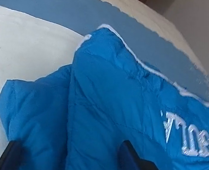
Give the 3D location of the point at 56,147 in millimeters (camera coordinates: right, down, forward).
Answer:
(-29, 39, 108)

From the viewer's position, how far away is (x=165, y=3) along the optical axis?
6.923ft

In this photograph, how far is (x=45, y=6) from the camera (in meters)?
0.34

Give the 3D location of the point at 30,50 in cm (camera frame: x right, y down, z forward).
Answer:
(-9.8, -4.9, 23.3)

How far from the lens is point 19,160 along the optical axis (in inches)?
3.76

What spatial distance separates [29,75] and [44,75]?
0.061ft

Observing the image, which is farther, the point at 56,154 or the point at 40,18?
the point at 40,18

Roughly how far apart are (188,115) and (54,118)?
8.98 inches

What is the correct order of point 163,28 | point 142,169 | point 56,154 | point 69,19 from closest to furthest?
point 142,169 < point 56,154 < point 69,19 < point 163,28

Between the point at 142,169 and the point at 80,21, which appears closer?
the point at 142,169

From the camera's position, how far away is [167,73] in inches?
17.75

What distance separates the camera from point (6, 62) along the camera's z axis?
0.650ft

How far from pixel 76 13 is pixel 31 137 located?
339 mm

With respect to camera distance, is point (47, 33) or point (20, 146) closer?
point (20, 146)

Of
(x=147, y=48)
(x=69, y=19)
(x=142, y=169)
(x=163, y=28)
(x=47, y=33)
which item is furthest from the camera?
(x=163, y=28)

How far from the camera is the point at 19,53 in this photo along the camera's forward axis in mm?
217

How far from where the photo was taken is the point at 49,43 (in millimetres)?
265

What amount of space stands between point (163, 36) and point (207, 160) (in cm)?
56.7

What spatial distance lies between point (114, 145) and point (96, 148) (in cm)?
1.5

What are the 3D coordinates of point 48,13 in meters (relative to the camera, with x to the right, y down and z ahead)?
(-0.100, -0.137, 0.323)

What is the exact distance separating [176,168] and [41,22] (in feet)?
0.97

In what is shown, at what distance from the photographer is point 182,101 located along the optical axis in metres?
0.28

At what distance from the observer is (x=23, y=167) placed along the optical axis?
97mm
